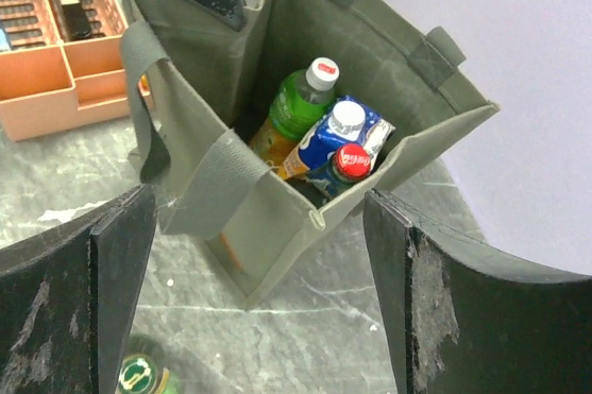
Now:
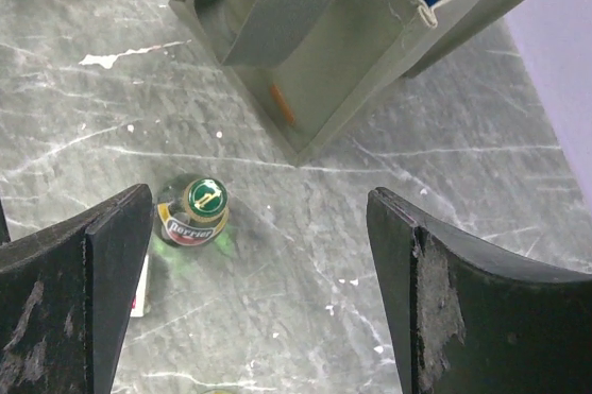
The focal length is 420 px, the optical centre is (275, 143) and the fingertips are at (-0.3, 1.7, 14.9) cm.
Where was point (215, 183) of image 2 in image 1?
[146, 360]
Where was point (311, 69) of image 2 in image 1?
[247, 231]
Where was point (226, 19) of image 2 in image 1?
[169, 189]
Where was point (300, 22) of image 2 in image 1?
[221, 213]
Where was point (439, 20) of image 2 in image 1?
[327, 222]
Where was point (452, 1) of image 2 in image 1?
[337, 204]
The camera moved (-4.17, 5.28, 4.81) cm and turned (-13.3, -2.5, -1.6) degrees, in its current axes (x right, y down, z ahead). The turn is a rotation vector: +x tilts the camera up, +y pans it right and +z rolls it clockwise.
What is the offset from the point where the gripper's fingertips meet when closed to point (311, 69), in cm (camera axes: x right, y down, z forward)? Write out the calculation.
Same point in image 1: (247, 231)
Lens distortion: small
With the camera's turn undone = (247, 231) rotated by (13.3, 2.5, 1.6) degrees = (265, 132)
Parallax in y = 132 - 69 = 63 px
Pixels from centre = 132 - 143 = -11 px
Depth = (focal length · move down - pixels from centre · move ahead) / parallax = (420 · 5.28 - (-11) · 4.81) / 63 = (2217.6 - (-52.91)) / 63 = 2270.51 / 63 = 36.0 cm
Right of the camera = (x - centre x) · depth / focal length = (311 - 275) · 36.0 / 420 = 3.1 cm
Down from the camera = (y - centre y) · depth / focal length = (69 - 143) · 36.0 / 420 = -6.3 cm
From the fingertips = (right, down, depth) - fingertips = (3.1, -6.3, 36.0) - (-0.3, 1.7, 14.9) = (3.4, -8.0, 21.1) cm
Between the fingers? no
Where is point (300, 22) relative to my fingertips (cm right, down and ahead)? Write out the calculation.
Same point in image 1: (221, 213)
Lens distortion: small
With the camera's turn undone = (221, 213) rotated by (13.3, 2.5, 1.6) degrees = (240, 113)
Parallax in y = 113 - 22 = 91 px
Pixels from centre = 113 - 143 = -30 px
Depth = (focal length · move down - pixels from centre · move ahead) / parallax = (420 · 5.28 - (-30) · 4.81) / 91 = (2217.6 - (-144.3)) / 91 = 2361.9 / 91 = 26.0 cm
Right of the camera = (x - centre x) · depth / focal length = (300 - 275) · 26.0 / 420 = 1.5 cm
Down from the camera = (y - centre y) · depth / focal length = (22 - 143) · 26.0 / 420 = -7.5 cm
From the fingertips = (right, down, depth) - fingertips = (1.5, -7.5, 26.0) - (-0.3, 1.7, 14.9) = (1.8, -9.2, 11.1) cm
Between the fingers? no
